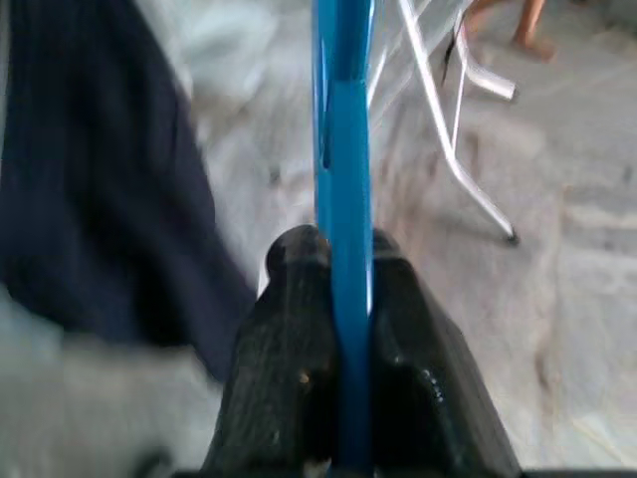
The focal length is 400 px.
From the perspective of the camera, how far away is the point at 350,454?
0.199ft

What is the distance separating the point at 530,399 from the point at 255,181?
791 millimetres

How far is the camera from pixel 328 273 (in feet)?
0.23

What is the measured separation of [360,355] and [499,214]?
1.02 metres

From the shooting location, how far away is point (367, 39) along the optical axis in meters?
0.08

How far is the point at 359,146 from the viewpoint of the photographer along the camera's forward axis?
0.07 metres

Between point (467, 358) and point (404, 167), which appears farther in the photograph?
point (404, 167)

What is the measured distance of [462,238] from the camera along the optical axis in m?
0.95

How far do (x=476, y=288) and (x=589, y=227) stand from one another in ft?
1.12

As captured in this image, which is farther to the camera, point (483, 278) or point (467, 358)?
point (483, 278)

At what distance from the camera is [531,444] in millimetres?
715

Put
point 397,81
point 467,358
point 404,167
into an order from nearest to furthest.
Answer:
point 467,358 < point 397,81 < point 404,167

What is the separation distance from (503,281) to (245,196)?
0.65m

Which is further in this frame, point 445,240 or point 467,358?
point 445,240

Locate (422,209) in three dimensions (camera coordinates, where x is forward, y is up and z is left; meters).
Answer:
(1.003, 0.062, -0.260)

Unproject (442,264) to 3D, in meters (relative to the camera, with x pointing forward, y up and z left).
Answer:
(0.915, -0.068, -0.282)

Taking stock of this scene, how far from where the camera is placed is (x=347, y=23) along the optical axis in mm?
73

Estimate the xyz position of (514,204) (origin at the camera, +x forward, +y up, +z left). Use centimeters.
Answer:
(100.2, 7.5, -48.8)

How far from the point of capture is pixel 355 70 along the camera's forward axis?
0.252 ft

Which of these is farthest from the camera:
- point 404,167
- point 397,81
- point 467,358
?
point 404,167

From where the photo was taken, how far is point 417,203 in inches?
40.00

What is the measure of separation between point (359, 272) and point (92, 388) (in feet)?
3.15

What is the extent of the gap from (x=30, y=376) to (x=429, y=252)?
91.0cm
